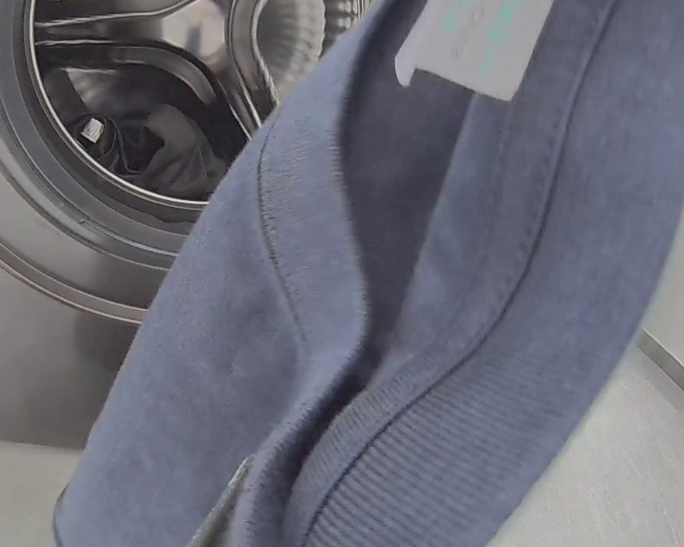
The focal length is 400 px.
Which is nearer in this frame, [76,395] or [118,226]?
[118,226]

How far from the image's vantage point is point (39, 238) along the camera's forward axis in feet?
0.803

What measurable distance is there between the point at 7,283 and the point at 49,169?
0.334ft

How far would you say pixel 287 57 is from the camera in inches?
20.05

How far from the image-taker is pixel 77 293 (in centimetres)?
27.8

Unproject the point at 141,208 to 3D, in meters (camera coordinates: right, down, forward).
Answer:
(-0.172, -0.055, 0.314)

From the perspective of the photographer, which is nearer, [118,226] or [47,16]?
[118,226]

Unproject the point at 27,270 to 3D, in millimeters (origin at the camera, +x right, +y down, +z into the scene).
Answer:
(-238, 1, 249)

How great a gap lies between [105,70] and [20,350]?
36.0 centimetres

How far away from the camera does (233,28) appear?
1.462ft

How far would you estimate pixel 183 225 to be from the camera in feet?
1.063

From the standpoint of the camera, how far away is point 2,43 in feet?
0.543

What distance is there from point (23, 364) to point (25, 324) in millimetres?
52

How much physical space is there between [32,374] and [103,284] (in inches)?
5.10

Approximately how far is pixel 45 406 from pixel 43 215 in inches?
8.62

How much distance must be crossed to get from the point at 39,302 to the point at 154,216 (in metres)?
0.122

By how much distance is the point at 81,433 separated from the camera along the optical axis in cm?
36.9

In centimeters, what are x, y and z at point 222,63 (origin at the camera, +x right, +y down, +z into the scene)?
(-15.1, -27.7, 46.9)

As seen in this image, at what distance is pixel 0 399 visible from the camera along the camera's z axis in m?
0.302

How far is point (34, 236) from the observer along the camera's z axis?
242 mm
